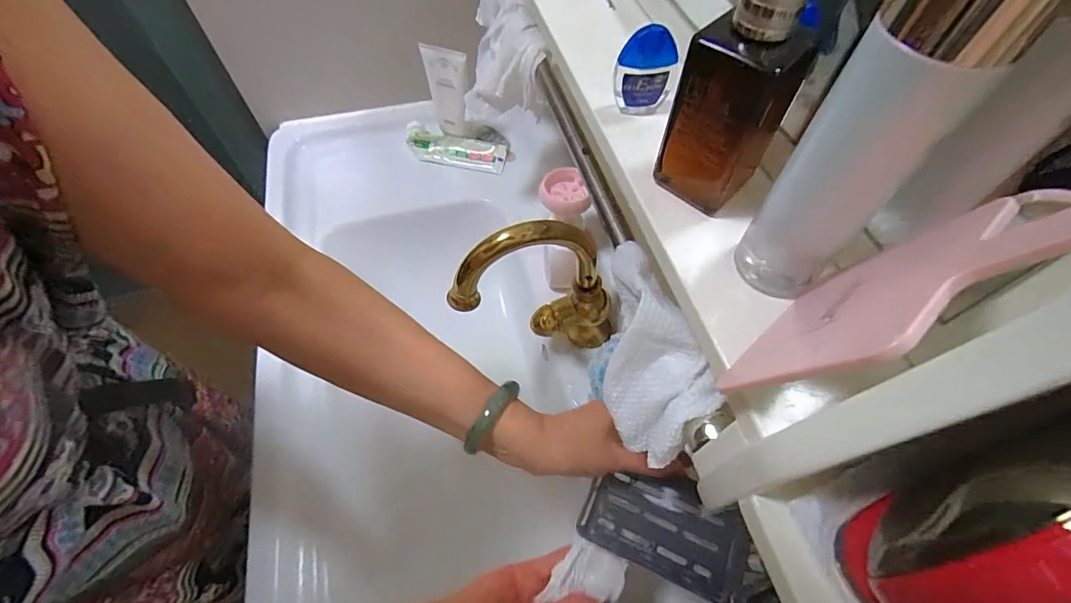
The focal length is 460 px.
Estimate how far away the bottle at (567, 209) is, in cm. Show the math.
Endpoints: (560, 167), (571, 289)
Physical size ≈ 16.4 cm
Size in the image = √((571 - 560)² + (289 - 167)²) = 122 px
Distance = focal length · physical size / size in the image = 460 · 16.4 / 122 = 61.8 cm
